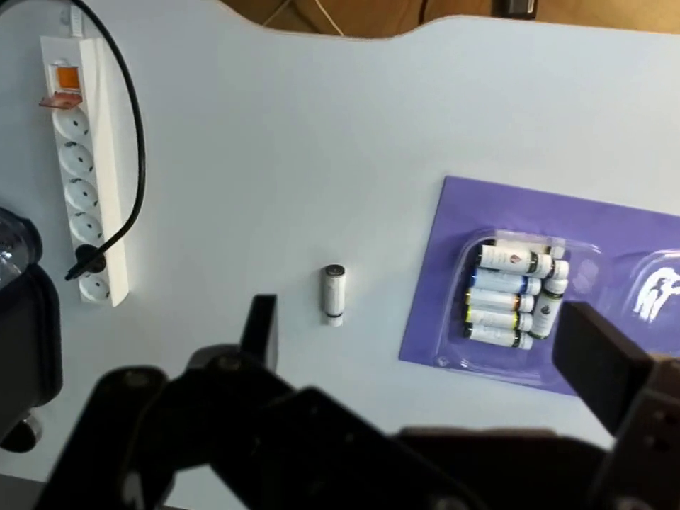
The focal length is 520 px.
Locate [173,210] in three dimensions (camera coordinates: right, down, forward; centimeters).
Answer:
(-20.3, -5.5, 62.7)

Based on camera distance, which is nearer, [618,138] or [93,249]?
[618,138]

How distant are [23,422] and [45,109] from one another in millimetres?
518

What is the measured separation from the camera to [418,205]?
1.931 ft

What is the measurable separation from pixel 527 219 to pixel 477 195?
62 millimetres

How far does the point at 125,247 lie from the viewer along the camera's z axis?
65.9 centimetres

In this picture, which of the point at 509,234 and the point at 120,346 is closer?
the point at 509,234

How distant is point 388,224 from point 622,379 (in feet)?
1.572

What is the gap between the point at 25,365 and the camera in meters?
0.713

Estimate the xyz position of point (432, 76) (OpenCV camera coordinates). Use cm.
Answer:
(9.3, -18.0, 52.8)

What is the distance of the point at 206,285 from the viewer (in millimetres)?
669

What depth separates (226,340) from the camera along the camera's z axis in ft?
2.313

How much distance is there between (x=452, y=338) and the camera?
26.05 inches

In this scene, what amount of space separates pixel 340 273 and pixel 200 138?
223mm

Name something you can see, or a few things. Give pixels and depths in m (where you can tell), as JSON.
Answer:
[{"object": "bottle", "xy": [333, 293], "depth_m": 0.624}, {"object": "clear container", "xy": [504, 358]}, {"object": "purple mat", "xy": [582, 212], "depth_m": 0.570}, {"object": "black cable", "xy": [141, 142]}, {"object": "white power strip", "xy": [110, 212], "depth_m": 0.617}]

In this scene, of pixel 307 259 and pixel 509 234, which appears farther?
pixel 307 259

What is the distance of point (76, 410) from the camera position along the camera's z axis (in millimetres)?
806

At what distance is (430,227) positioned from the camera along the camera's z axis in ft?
1.966
